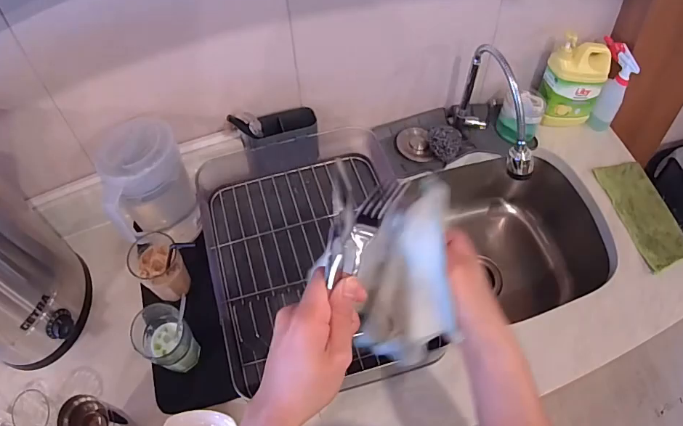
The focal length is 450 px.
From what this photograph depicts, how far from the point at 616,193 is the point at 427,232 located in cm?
75.0

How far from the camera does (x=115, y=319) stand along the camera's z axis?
2.259 ft

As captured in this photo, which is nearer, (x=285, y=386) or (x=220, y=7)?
(x=285, y=386)

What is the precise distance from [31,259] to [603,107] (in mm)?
1216

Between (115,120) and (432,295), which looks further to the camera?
(115,120)

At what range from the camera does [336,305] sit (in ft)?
1.163

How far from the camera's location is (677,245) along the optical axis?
79.8 cm

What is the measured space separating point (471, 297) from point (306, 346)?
0.473 feet

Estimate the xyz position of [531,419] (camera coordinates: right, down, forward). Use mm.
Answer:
(184, 184, 360)

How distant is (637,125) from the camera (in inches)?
46.86

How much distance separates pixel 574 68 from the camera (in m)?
0.821

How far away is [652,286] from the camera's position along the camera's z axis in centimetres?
72.8

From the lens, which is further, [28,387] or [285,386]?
[28,387]

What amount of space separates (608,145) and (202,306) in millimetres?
969

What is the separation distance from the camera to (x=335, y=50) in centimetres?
74.9

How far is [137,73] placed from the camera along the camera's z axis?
633 millimetres

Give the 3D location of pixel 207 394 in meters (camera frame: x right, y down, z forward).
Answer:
(-0.212, 0.288, 0.649)

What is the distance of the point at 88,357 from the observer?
0.650 meters

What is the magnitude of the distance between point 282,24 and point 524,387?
60.4 cm

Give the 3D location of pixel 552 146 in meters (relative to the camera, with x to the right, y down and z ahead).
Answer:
(0.478, -0.162, 0.926)

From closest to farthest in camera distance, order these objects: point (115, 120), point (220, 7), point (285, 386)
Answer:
point (285, 386) < point (220, 7) < point (115, 120)

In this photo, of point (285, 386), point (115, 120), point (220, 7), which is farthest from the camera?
point (115, 120)

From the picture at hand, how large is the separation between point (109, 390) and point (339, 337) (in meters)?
0.494
